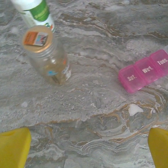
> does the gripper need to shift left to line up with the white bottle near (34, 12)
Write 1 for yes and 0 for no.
1
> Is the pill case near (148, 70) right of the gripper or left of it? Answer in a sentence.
For alignment with the pill case near (148, 70), the direction of travel is right.
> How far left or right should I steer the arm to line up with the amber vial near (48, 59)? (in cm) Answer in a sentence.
The arm's lateral step to align the jaws with the amber vial near (48, 59) is 5.0 cm left.
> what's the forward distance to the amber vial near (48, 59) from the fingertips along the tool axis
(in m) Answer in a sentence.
The axial distance from the jaws to the amber vial near (48, 59) is 0.096 m.
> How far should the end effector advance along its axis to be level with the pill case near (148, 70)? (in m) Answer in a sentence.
Along the gripper's pointing direction, the pill case near (148, 70) lies ahead of the fingertips by 0.131 m.
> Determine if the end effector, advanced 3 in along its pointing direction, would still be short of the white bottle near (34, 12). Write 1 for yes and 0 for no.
1
